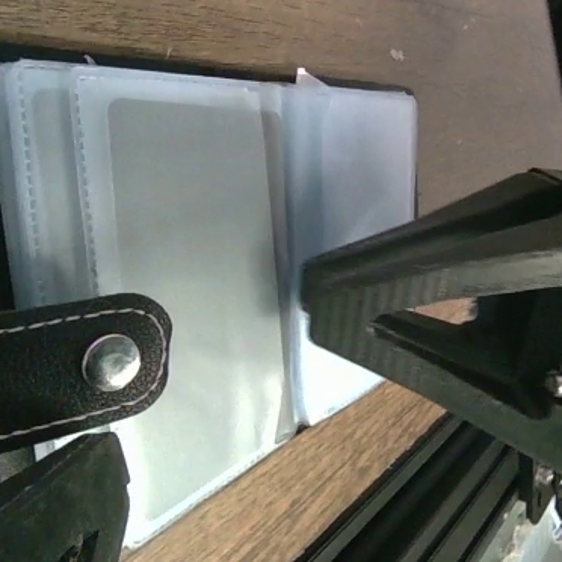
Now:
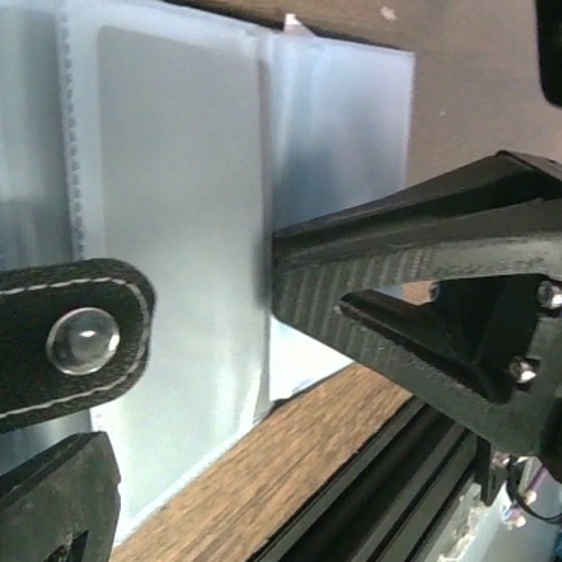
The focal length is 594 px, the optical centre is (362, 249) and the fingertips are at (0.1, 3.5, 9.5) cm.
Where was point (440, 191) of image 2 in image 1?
[467, 211]
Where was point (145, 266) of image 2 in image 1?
[162, 298]
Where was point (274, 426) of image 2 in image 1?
[305, 442]
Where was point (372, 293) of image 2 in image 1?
[407, 314]
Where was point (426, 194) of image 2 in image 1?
[453, 215]
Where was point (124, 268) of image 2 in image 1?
[144, 300]
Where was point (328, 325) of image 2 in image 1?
[361, 346]
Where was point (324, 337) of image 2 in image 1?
[357, 358]
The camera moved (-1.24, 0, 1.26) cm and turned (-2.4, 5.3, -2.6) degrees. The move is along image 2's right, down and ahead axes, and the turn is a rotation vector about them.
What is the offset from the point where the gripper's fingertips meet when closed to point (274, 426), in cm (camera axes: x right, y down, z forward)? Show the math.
In image 1: (305, 442)
Lens distortion: small
Corrected for the turn = (305, 442) rotated by (2.4, -5.3, 2.6) degrees = (242, 413)
Parallax in x = 242 - 274 = -32 px
Pixels from centre = 242 - 362 = -120 px
Depth = (focal length * move right - pixels from centre * move ahead) / parallax = (594 * (-1.24) - (-120) * 1.26) / (-32) = (-736.56 - (-151.2)) / (-32) = -585.36 / (-32) = 18.3 cm
Right of the camera = (x - centre x) * depth / focal length = (274 - 362) * 18.3 / 594 = -2.7 cm
Down from the camera = (y - centre y) * depth / focal length = (426 - 249) * 18.3 / 594 = 5.5 cm
From the fingertips = (right, down, depth) - fingertips = (-2.7, 5.5, 18.3) - (0.1, 3.5, 9.5) = (-2.8, 2.0, 8.8) cm
Would the fingertips close on that exact spot? no
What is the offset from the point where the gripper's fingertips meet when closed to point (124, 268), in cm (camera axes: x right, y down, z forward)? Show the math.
In image 1: (144, 300)
Lens distortion: small
Corrected for the turn = (144, 300) rotated by (2.4, -5.3, 2.6) degrees = (78, 265)
Parallax in x = 78 - 124 = -46 px
Pixels from centre = 78 - 362 = -284 px
Depth = (focal length * move right - pixels from centre * move ahead) / parallax = (594 * (-1.24) - (-284) * 1.26) / (-46) = (-736.56 - (-357.84)) / (-46) = -378.72 / (-46) = 8.2 cm
Right of the camera = (x - centre x) * depth / focal length = (124 - 362) * 8.2 / 594 = -3.3 cm
Down from the camera = (y - centre y) * depth / focal length = (268 - 249) * 8.2 / 594 = 0.3 cm
From the fingertips = (right, down, depth) - fingertips = (-3.3, 0.3, 8.2) - (0.1, 3.5, 9.5) = (-3.4, -3.2, -1.3) cm
Would the fingertips close on that exact spot? no
